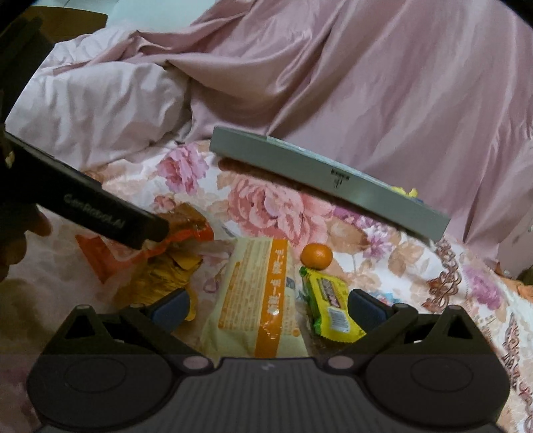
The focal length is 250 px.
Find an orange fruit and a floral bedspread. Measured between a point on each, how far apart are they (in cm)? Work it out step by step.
Orange fruit: pixel (317, 256), depth ~ 28.0 cm
Floral bedspread: pixel (380, 260), depth ~ 29.5 cm
Offset across the image ~ 8.9 cm
Depth offset = 29.5 - 28.0 = 1.5 cm
Distance = sqrt(offset across the image**2 + depth offset**2) = sqrt(8.9**2 + 1.5**2) = 9.0 cm
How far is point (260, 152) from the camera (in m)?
0.309
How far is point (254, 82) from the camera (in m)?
0.426
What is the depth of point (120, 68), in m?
0.277
